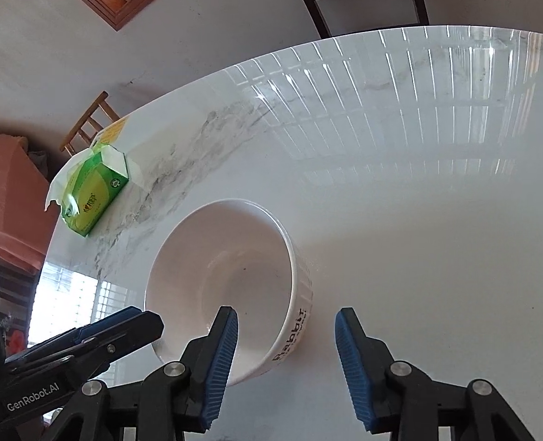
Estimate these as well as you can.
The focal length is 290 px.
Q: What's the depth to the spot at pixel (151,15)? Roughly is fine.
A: 78 cm.
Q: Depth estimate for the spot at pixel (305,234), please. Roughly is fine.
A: 21 cm.
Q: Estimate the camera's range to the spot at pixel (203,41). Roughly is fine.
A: 89 cm.
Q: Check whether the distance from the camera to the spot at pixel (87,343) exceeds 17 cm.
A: Nope.
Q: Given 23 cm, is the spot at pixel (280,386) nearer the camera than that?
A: Yep.
